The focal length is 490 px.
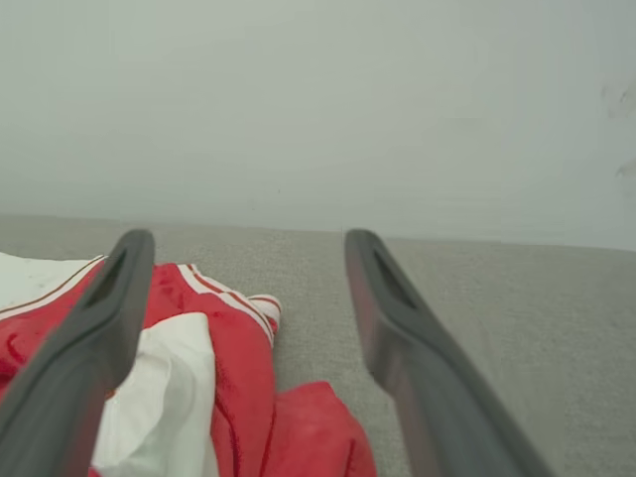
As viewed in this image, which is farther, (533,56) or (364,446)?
(533,56)

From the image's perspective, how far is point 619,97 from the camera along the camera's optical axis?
60.7cm

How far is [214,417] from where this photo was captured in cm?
21.0

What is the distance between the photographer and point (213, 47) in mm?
596

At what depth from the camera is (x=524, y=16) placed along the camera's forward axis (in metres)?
0.57

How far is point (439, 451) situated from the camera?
0.223 feet

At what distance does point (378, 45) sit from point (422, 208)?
226 mm

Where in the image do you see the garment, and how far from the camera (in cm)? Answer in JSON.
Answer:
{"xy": [208, 401], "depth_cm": 20.3}

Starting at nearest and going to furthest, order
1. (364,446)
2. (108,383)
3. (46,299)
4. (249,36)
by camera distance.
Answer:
(108,383) < (364,446) < (46,299) < (249,36)

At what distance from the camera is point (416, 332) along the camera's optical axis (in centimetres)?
8.1

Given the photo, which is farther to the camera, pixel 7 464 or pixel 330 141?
pixel 330 141

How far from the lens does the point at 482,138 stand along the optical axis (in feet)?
2.09

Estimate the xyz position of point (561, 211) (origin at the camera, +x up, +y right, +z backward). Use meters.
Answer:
(0.036, 0.313, -0.676)

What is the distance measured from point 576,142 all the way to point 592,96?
0.184 ft

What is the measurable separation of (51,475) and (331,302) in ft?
1.02

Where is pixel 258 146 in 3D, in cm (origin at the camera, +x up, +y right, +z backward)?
(12.8, -8.3, -65.4)

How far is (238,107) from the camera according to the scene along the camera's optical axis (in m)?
0.63

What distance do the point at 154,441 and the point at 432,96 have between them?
1.806ft
